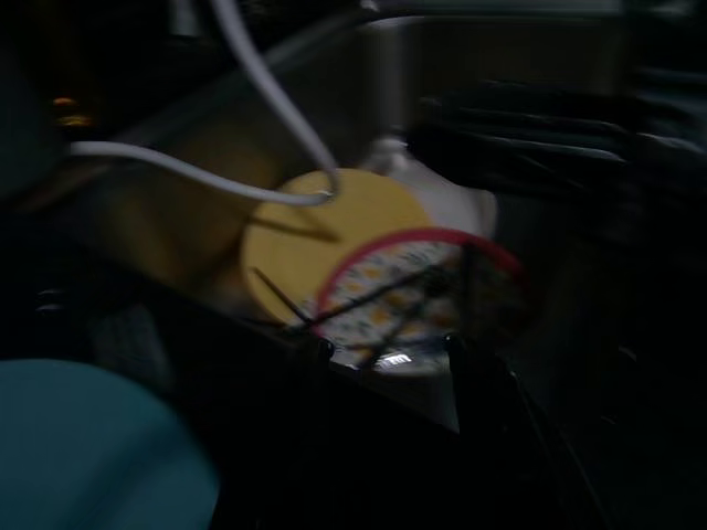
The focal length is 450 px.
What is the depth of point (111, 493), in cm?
13.7
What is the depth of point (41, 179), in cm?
30.6
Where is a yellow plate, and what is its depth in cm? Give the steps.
Location: (295, 243)
Opposite edges: (246, 283), (395, 181)
Apparent size = sqrt((395 - 246)^2 + (283 - 181)^2) = 181 px
Real size ≈ 20.5 cm
Depth = focal length * real size / apparent size = 450 * 20.5 / 181 = 51.0 cm
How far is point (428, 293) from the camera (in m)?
0.426
